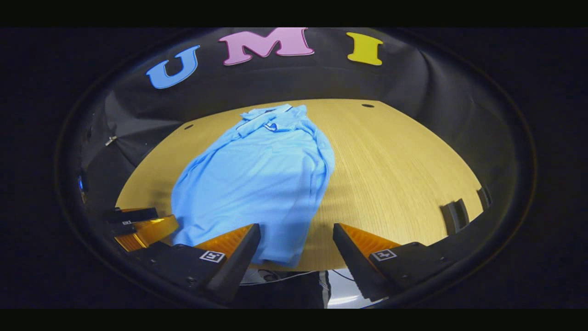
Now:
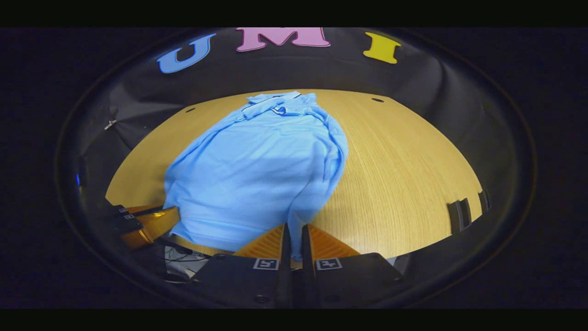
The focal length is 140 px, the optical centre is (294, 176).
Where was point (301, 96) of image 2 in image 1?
[292, 109]
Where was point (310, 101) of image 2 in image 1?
[301, 114]
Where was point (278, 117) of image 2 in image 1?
[270, 134]
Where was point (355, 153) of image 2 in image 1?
[342, 165]
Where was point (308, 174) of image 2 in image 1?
[297, 189]
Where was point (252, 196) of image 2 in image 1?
[248, 211]
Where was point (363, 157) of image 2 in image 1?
[349, 168]
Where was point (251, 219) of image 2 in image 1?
hidden
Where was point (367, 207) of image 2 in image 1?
[353, 216]
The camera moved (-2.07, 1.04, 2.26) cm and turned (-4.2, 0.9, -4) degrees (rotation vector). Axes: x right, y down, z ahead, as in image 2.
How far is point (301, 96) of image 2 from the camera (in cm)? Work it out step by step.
Same point in image 1: (292, 109)
Lens distortion: too large to triangulate
Depth ≈ 42.5 cm
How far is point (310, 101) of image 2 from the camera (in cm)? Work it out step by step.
Same point in image 1: (301, 114)
Lens distortion: too large to triangulate
Depth ≈ 39.2 cm
